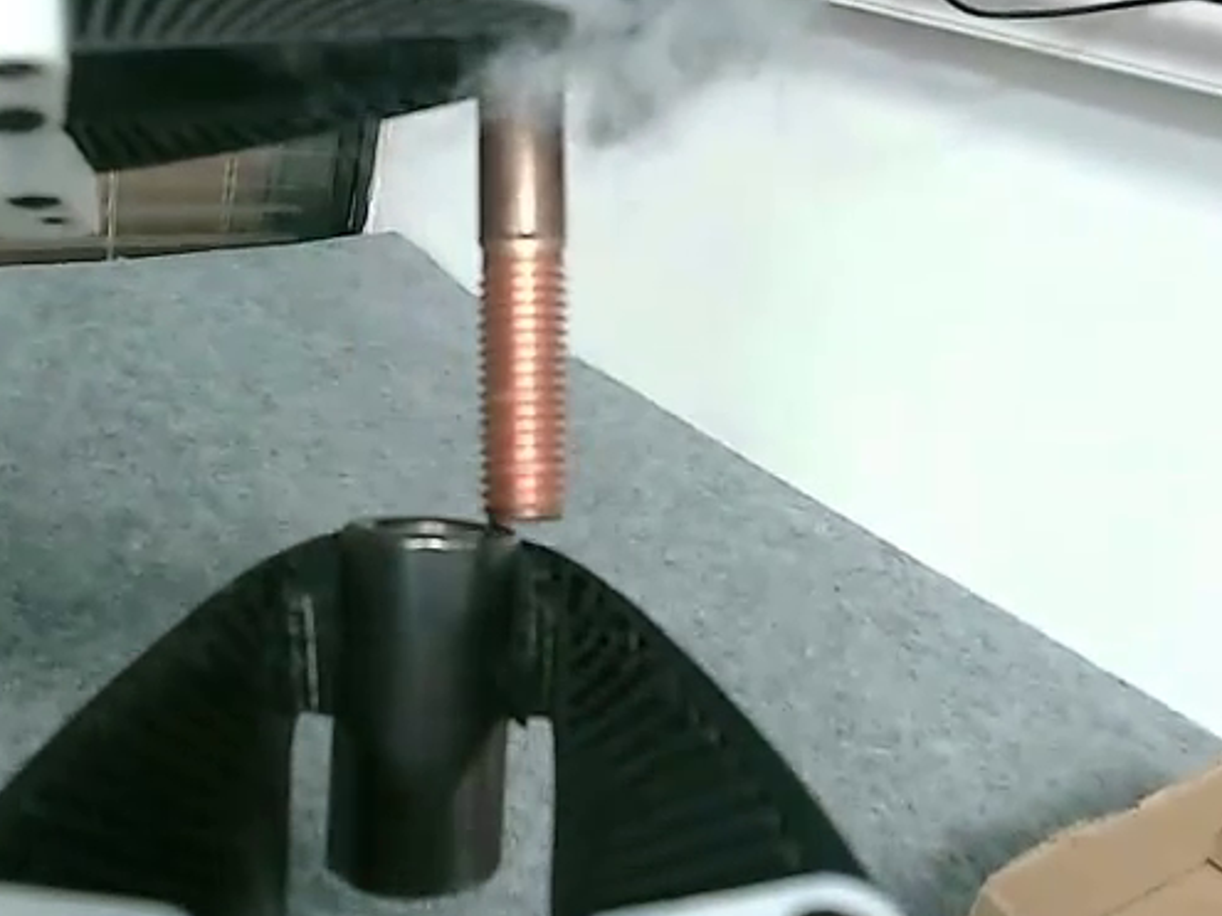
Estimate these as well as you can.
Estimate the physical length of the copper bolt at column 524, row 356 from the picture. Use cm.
4.8 centimetres
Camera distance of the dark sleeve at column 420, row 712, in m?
0.113 metres
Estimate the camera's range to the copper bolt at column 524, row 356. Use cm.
12.7 centimetres
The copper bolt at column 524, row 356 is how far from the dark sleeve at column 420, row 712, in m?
0.040 metres
